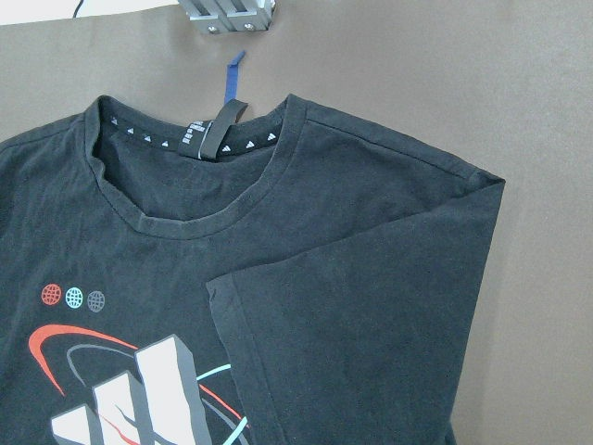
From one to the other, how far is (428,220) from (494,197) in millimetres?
44

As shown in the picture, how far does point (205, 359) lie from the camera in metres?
0.327

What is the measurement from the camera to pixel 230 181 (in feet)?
1.125

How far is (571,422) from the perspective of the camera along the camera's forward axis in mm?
254

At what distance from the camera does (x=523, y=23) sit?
0.297 m

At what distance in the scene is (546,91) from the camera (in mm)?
286

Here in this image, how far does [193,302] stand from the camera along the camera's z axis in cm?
33.7

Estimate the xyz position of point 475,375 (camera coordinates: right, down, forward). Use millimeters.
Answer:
(114, 98, 273)

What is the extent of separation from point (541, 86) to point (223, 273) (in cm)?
26.1

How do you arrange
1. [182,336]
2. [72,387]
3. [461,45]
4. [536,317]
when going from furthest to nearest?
[72,387], [182,336], [461,45], [536,317]

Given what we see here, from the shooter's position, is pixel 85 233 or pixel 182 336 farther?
pixel 85 233

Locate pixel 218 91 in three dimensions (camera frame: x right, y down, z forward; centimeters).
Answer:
(-6.7, -11.0, 36.2)

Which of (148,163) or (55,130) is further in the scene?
(55,130)

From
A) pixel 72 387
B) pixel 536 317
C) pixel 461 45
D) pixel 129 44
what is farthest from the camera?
pixel 129 44

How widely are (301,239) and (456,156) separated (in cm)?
12.4

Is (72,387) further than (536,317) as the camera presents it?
Yes

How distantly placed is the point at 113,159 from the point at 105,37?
0.124 m

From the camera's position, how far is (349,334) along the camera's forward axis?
0.296m

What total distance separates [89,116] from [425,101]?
0.948 ft

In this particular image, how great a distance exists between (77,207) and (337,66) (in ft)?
0.844

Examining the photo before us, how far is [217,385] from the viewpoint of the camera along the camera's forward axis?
0.321 m

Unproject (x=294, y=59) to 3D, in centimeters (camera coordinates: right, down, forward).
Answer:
(-0.3, -13.0, 34.5)

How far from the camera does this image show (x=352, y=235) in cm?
30.8
